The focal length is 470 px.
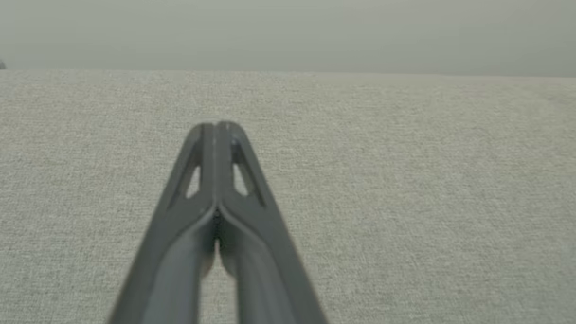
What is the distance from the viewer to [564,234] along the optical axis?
327 millimetres

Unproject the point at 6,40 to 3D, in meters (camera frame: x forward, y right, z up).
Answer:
(0.631, -0.429, 0.184)

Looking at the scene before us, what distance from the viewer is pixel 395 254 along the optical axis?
0.29 m

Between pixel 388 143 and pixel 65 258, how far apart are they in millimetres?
247

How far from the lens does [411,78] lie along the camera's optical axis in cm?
50.6

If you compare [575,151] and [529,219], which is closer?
[529,219]

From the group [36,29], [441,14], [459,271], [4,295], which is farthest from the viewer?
[441,14]

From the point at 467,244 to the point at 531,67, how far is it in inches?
23.05

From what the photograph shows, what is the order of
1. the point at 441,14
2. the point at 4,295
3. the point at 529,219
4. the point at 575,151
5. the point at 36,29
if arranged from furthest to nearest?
the point at 441,14, the point at 36,29, the point at 575,151, the point at 529,219, the point at 4,295

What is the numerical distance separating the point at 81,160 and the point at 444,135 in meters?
0.28

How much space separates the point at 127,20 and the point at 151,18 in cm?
3.6

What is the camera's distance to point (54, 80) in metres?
0.41

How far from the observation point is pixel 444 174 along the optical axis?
35.6 cm

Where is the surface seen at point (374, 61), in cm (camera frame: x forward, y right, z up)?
(74.2, 13.1, 15.8)

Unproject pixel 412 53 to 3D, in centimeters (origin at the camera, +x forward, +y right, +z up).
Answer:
(74.2, 18.7, 16.8)

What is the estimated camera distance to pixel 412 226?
0.31 m

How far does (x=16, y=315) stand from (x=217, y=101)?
0.23 meters

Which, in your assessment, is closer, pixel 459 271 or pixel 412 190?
pixel 459 271

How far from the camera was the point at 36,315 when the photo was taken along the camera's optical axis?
22.8 cm

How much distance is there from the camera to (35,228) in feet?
0.87

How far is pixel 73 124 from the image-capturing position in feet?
1.14

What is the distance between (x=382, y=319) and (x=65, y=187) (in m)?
0.21
